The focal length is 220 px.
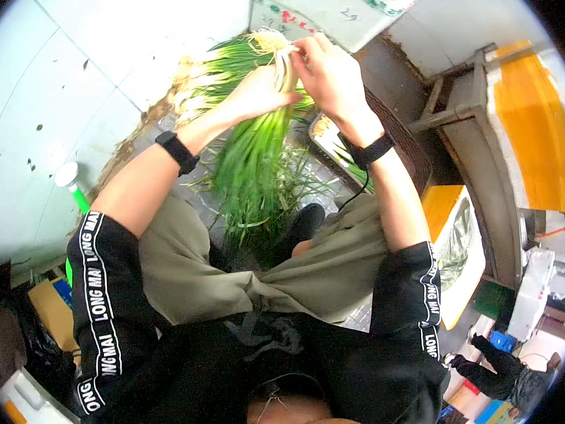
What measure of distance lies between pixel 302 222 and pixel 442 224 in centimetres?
61.9

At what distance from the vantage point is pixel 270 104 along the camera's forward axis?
282 millimetres

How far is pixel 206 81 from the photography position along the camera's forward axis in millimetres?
643

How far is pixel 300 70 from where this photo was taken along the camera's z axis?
0.25 metres

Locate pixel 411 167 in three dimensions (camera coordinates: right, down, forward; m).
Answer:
(0.644, -0.219, 0.922)

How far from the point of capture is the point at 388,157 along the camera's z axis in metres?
0.26

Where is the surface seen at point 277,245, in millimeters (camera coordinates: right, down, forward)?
(-19, 125, 792)

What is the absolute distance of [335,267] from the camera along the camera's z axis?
0.39 metres

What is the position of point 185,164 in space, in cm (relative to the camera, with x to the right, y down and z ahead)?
(-11.8, -5.8, 24.0)

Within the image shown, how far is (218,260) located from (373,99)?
946 mm

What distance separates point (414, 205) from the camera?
0.27m

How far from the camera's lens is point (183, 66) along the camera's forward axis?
58.2 centimetres

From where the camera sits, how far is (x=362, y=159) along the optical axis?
10.80 inches

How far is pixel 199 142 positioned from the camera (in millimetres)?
243
